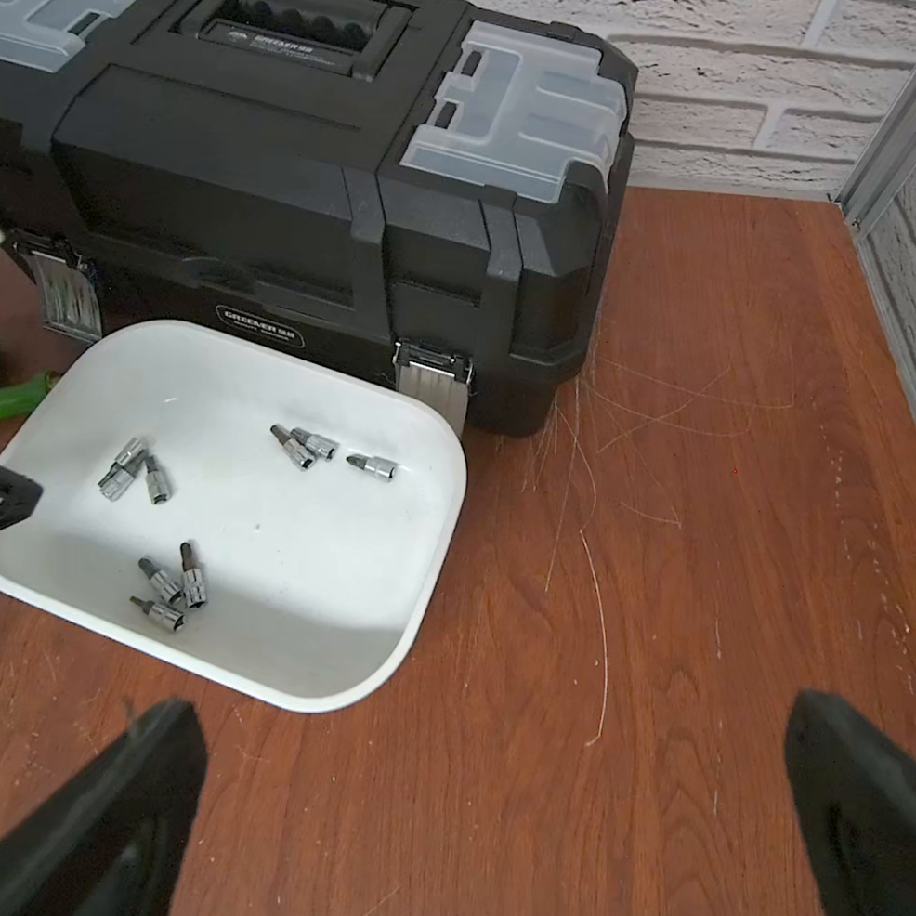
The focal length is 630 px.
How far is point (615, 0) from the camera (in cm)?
48.8
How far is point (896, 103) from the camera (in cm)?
53.3
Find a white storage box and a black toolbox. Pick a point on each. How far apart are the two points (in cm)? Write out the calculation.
White storage box: at (321, 546), depth ~ 38.4 cm
Black toolbox: at (321, 163), depth ~ 30.8 cm
Gap across the image ~ 19.6 cm
Depth gap = 38.4 - 30.8 = 7.6 cm
Distance = sqrt(gap across the image**2 + depth gap**2) = sqrt(19.6**2 + 7.6**2) = 21.0 cm
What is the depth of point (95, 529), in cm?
37.9
